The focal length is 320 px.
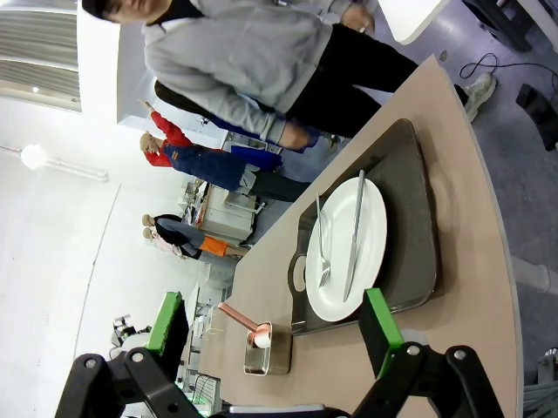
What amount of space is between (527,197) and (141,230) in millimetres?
5764

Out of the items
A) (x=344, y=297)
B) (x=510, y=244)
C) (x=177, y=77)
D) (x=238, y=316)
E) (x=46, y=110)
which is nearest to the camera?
(x=344, y=297)

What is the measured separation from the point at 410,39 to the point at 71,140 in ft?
18.47

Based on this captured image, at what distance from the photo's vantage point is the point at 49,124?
163.77 inches

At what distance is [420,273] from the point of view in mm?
379

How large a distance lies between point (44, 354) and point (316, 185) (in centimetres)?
543.7

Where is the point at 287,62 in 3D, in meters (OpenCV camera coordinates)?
(0.023, -0.468, 0.896)

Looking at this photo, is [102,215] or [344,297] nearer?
[344,297]

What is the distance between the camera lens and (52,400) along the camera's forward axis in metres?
3.49

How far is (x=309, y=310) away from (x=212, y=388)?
182.9 cm

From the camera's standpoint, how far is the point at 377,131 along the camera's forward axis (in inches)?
22.82

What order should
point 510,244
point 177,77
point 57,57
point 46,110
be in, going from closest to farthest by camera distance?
point 177,77 < point 510,244 < point 57,57 < point 46,110

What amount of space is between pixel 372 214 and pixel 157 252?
219.93 inches

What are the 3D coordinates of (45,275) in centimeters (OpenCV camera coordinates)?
(-399.0, 104.0, 429.2)

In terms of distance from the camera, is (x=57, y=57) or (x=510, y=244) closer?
(x=510, y=244)

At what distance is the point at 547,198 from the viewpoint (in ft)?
2.85

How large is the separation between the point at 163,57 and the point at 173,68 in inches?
1.91

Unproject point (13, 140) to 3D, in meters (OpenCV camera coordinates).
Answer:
(-5.043, -1.403, 4.347)

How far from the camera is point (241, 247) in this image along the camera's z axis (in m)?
5.03

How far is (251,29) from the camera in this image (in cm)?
82.4

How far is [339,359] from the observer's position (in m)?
0.49

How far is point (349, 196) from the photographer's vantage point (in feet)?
1.88

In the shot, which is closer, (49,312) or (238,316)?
(238,316)
